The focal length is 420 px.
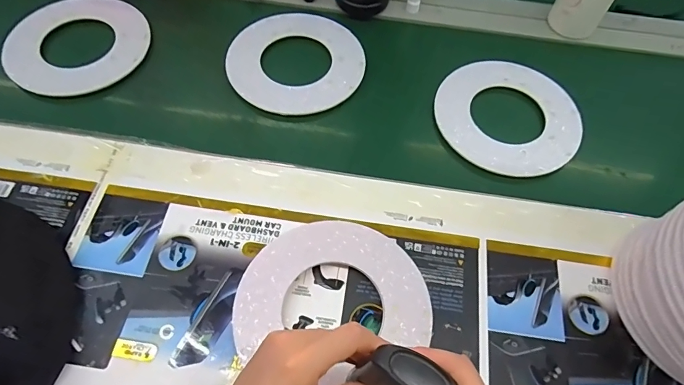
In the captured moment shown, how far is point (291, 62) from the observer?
23.97 inches

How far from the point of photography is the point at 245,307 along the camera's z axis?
16.51 inches

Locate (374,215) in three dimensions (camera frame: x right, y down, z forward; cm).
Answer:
(3.8, 2.7, 49.6)

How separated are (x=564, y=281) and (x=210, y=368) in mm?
384

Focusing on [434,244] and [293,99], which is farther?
[293,99]

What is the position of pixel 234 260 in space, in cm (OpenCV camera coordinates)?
(-11.8, 7.5, 45.6)

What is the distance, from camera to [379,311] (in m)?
0.436

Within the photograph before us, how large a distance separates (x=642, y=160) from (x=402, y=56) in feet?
1.412

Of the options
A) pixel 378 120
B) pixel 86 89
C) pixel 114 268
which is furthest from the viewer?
pixel 378 120

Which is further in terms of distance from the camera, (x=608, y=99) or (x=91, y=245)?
(x=608, y=99)

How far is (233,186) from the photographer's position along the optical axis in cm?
50.2

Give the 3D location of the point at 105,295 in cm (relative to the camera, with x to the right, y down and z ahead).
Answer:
(-24.8, 10.8, 43.7)

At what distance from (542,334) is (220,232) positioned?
365 millimetres

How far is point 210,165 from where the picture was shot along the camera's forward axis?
0.515 metres

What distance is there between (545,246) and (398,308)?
0.632 ft

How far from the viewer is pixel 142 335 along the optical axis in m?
0.418

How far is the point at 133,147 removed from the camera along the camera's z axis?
0.529 m

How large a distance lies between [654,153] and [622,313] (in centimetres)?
37.9

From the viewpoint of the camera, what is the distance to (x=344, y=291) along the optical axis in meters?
0.448

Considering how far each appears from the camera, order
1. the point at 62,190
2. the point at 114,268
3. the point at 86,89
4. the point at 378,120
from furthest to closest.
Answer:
the point at 378,120 > the point at 86,89 > the point at 62,190 > the point at 114,268

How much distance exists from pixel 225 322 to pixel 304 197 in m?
0.170

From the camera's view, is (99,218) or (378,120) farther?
(378,120)

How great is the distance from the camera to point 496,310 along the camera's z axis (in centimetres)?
44.1
